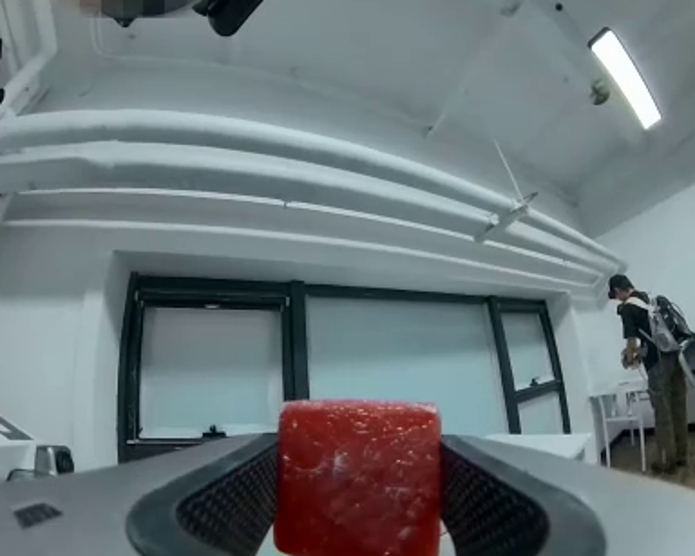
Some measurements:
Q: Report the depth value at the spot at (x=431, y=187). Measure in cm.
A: It's roughly 123.2 cm from the lens.
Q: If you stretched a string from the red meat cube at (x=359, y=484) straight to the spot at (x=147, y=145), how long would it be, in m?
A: Around 1.320 m.
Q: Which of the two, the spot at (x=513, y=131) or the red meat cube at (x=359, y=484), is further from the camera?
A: the spot at (x=513, y=131)
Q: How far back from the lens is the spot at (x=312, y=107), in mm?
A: Approximately 1802 mm.
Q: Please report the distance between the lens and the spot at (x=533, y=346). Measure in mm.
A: Estimated at 2332 mm.
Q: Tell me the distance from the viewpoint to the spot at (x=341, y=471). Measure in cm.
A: The camera is 9.4 cm from the spot at (x=341, y=471).
